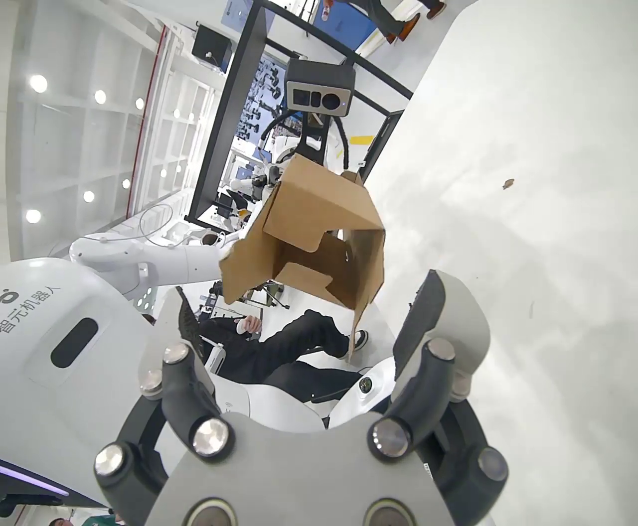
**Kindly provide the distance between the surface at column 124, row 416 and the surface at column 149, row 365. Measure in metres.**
0.293 metres

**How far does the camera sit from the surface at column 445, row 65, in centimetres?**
47.4 centimetres

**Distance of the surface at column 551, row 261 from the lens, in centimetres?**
20.5 centimetres

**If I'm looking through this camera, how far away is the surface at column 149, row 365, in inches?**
3.2 inches

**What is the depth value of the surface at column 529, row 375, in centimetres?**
19.3 centimetres

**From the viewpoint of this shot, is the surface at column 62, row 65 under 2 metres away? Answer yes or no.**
No

